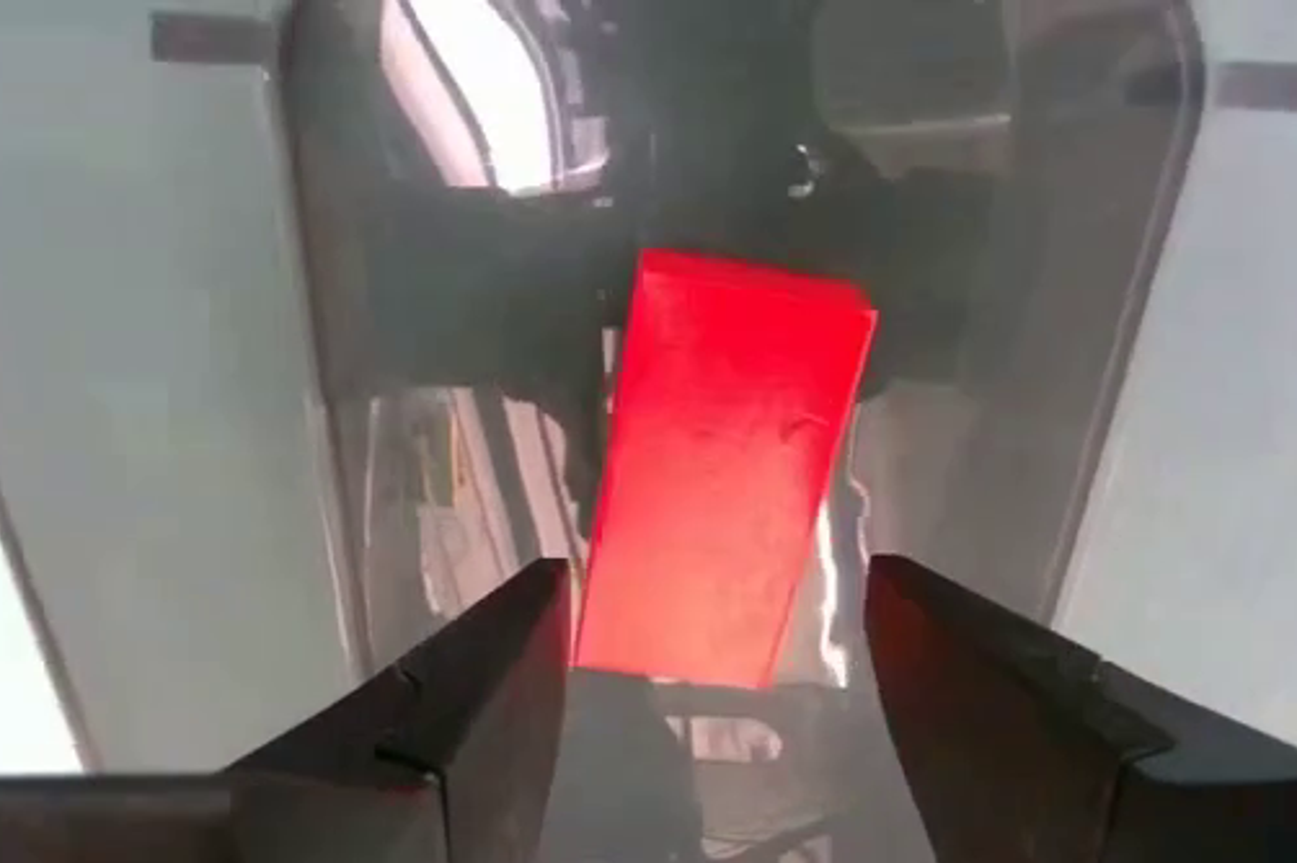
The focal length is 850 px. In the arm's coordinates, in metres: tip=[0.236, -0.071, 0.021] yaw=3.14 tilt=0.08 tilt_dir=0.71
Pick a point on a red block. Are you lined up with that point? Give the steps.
Red block: at (719, 474)
Going straight down, the gripper lands at: (738, 566)
Offset right in the image ≈ -0.003 m
Offset up in the image ≈ 0.014 m
Image right, in the arm's axes = (cos(yaw), sin(yaw)) = (cos(3.14), sin(3.14)) = (-1.000, 0.002)
Image up, in the arm's axes = (-sin(yaw), cos(yaw)) = (-0.002, -1.000)
Move = offset right × image right + offset up × image up = -0.003 × (-1.000, 0.002) + 0.014 × (-0.002, -1.000) = (0.003, -0.014) m
Goal = tip + move = (0.236, -0.071) + (0.003, -0.014) = (0.239, -0.085) m
Length of the move = √(0.003² + (-0.014)²) = 0.014 m
Lined up (within 0.02 m)? 0.014 < 0.02, so yes
